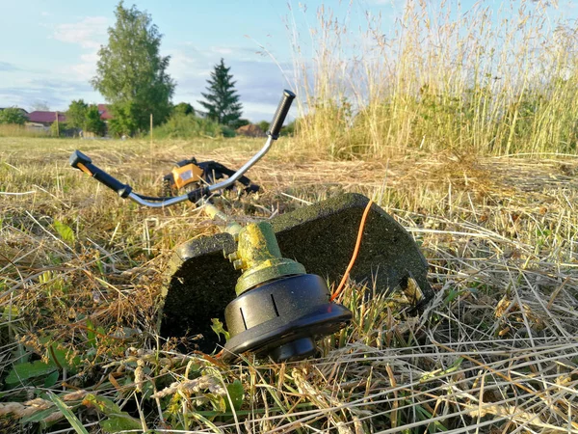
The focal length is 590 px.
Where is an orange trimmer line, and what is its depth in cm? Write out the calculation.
Location: (354, 252)
Edges: (330, 301), (372, 200)
Size in the image = √((372 - 330)² + (301 - 200)²) = 109 px
Real size ≈ 12.6 cm
Distance from the camera = focal length · real size / size in the image = 590 · 12.6 / 109 = 68.2 cm
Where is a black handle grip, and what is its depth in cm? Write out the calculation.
Location: (98, 174)
Edges: (70, 155), (128, 194)
Size in the image = √((128 - 70)² + (194 - 155)²) = 70 px
Real size ≈ 13.0 cm
Distance from the camera = focal length · real size / size in the image = 590 · 13.0 / 70 = 109.6 cm
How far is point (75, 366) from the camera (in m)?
0.715
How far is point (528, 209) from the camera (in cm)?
122.6
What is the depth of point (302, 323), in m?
0.581
